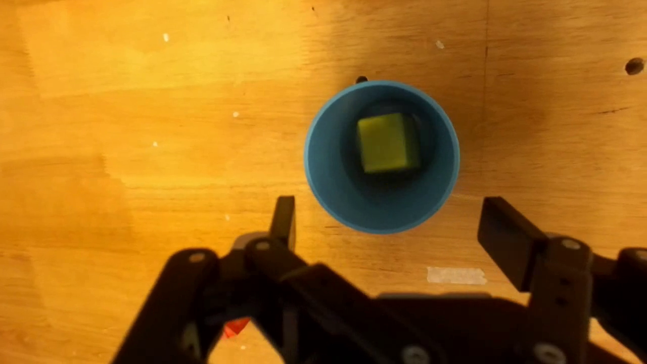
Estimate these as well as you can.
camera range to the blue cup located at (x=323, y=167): 20cm
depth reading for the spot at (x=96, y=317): 39cm
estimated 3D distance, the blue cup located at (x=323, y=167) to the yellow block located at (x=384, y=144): 5cm
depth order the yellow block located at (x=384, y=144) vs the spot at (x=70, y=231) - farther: the spot at (x=70, y=231)
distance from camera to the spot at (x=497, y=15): 22cm
